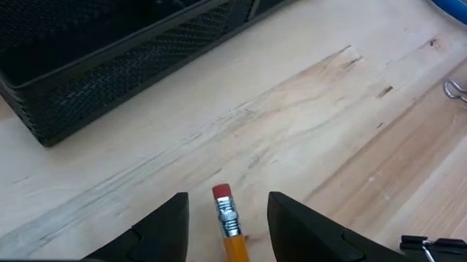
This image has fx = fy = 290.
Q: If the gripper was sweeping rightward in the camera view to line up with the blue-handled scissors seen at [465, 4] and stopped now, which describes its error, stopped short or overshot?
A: stopped short
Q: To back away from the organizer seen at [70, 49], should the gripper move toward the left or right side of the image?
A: right
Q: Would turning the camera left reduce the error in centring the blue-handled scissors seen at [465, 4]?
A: no
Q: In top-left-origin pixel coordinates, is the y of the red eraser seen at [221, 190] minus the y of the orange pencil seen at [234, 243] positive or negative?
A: negative
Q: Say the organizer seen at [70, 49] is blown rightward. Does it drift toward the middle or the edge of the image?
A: the middle
